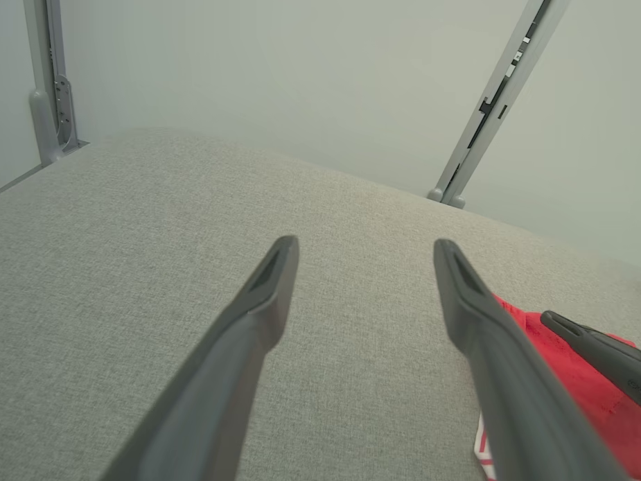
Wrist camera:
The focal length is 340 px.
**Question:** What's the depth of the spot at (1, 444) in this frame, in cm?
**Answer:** 19.2

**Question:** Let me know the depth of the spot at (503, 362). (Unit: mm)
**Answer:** 65

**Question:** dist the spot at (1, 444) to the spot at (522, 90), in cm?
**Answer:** 96.8

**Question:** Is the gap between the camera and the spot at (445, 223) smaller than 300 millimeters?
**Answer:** No.

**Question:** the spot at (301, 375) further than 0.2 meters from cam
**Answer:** Yes.

